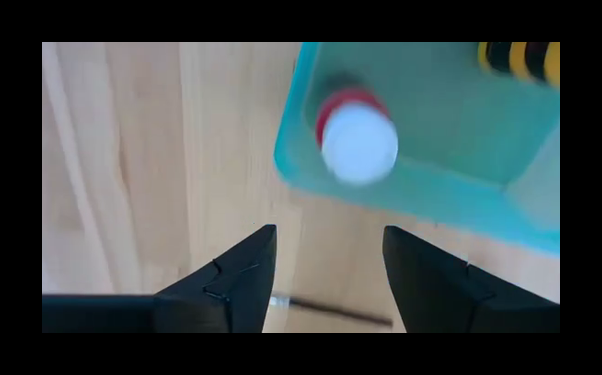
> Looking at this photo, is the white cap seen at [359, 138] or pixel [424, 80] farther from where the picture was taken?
pixel [424, 80]
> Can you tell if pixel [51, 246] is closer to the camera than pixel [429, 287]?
no
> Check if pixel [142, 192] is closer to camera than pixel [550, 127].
no
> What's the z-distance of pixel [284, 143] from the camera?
about 21.3 cm
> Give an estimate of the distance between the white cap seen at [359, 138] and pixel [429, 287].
about 5.4 cm
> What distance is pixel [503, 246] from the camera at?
about 24.4 cm
